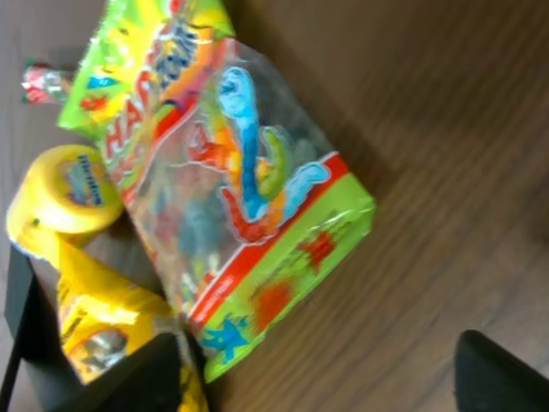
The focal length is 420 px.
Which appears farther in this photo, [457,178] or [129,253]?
[129,253]

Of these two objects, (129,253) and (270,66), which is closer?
(270,66)

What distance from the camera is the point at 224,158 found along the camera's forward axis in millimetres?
171

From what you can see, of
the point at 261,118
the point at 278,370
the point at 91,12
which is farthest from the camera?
the point at 91,12

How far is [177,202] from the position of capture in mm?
193

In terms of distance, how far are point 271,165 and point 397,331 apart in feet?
0.24

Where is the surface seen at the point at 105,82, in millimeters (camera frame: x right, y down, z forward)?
(-95, -70, 247)

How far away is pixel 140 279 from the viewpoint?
0.29m

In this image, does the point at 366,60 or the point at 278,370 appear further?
the point at 278,370

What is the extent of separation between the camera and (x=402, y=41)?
12.8 cm

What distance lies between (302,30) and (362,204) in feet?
0.23

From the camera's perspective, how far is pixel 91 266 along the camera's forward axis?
25.6 centimetres

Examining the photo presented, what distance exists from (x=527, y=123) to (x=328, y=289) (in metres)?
0.09

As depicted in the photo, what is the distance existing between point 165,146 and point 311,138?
80mm

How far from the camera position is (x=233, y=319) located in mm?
194

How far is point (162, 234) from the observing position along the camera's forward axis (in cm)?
20.7

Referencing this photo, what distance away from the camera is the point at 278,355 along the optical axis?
0.20 metres

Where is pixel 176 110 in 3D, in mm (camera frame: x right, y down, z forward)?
(-43, -43, 193)

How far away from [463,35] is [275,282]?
10.7cm

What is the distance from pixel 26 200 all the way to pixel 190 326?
0.13 metres

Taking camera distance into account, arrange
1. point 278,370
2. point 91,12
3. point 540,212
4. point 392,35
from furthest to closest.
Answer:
point 91,12 → point 278,370 → point 392,35 → point 540,212

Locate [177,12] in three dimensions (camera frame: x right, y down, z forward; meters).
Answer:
(-0.043, -0.088, 0.194)

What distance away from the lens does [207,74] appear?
178 millimetres
